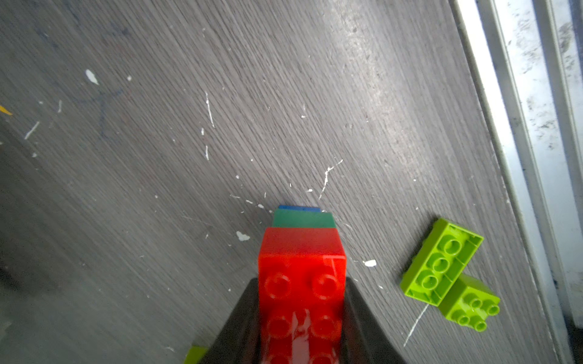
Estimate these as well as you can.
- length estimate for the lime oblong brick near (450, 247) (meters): 0.063
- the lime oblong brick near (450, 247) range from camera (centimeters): 15.9
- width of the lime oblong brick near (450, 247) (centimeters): 3.6
